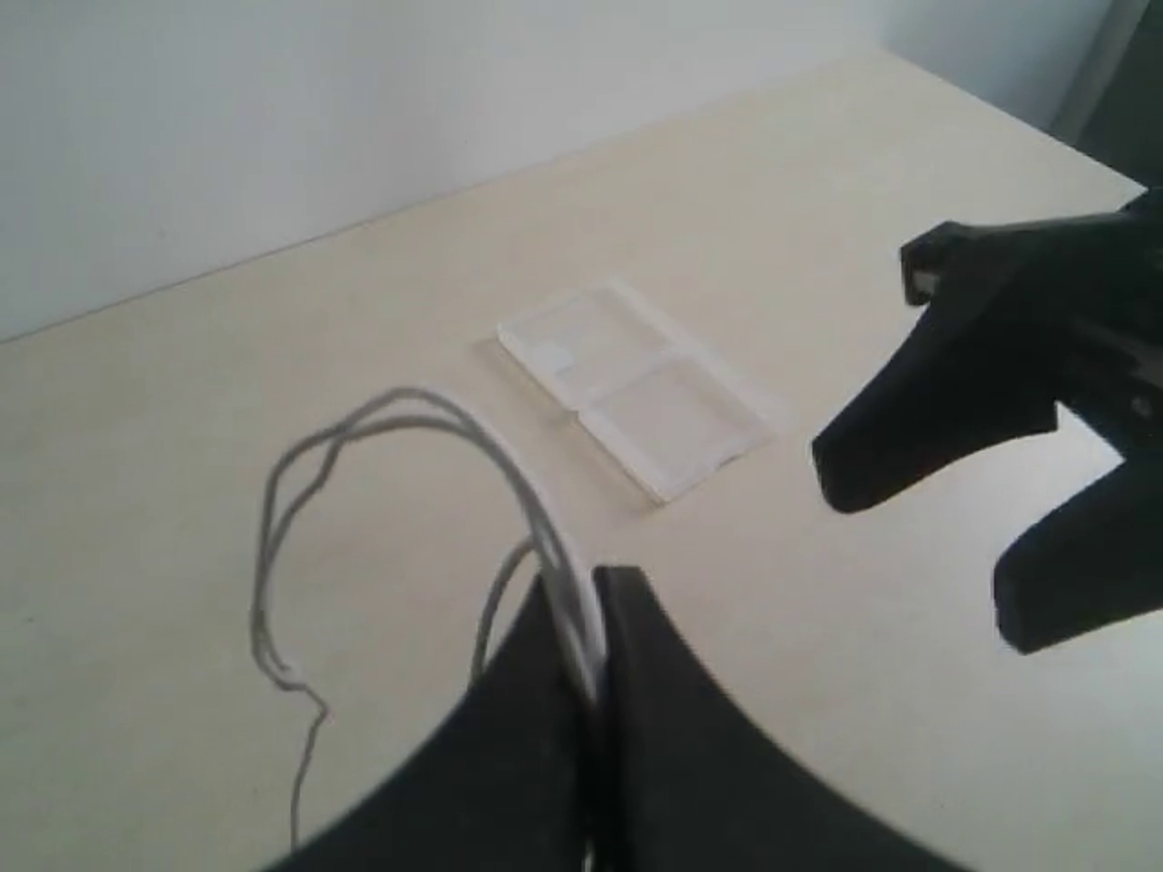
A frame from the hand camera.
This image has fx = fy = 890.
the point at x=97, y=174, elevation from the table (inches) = 4.1
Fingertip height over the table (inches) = 13.3
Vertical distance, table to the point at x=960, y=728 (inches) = 0.0
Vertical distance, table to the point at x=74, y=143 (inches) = 5.1
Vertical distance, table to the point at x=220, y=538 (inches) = 0.0
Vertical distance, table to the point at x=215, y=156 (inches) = 3.7
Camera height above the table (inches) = 17.6
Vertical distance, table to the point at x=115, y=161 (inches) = 4.3
